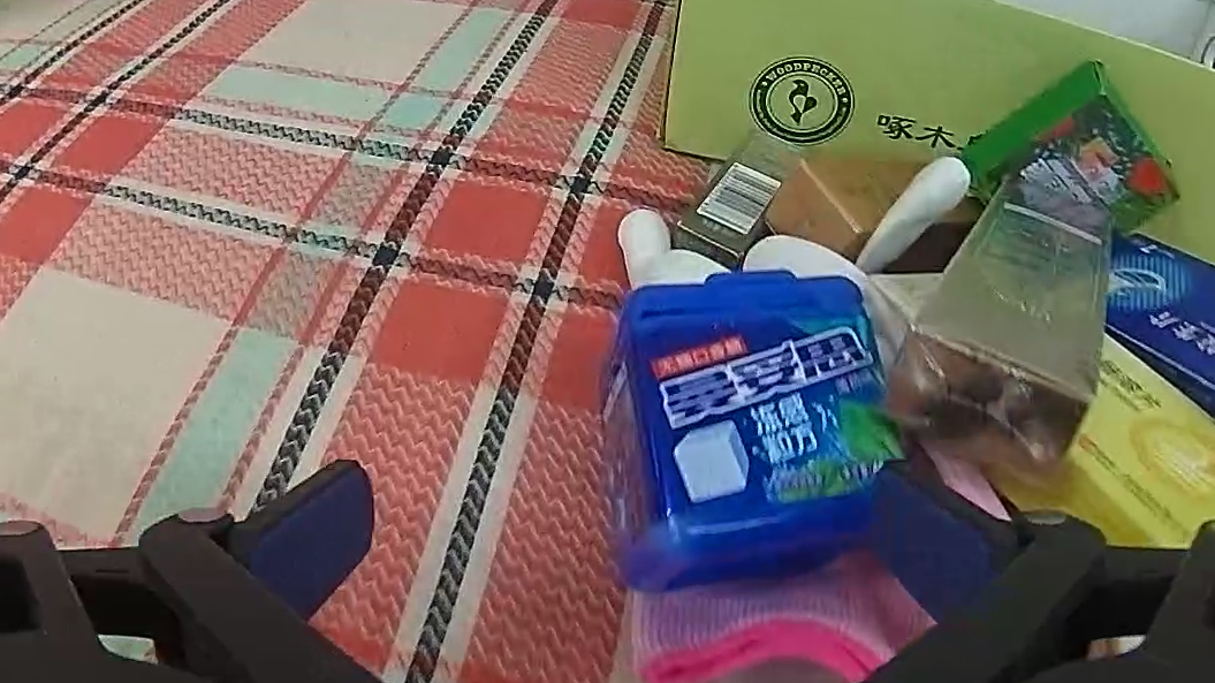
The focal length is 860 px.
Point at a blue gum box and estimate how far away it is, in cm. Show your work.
Pixel: (748, 417)
Edges: (728, 271), (766, 577)
Size in pixels = √((766 - 728)² + (577 - 271)²) = 308 px
Physical size ≈ 6.3 cm
Distance = focal length × physical size / size in pixels = 860 × 6.3 / 308 = 17.6 cm
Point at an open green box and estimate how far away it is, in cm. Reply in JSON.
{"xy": [977, 23], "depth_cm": 25.2}
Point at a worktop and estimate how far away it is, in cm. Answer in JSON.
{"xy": [194, 175], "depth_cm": 27.7}
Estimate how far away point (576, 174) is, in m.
0.30
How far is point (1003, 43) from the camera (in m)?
0.25
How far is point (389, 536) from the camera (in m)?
0.19
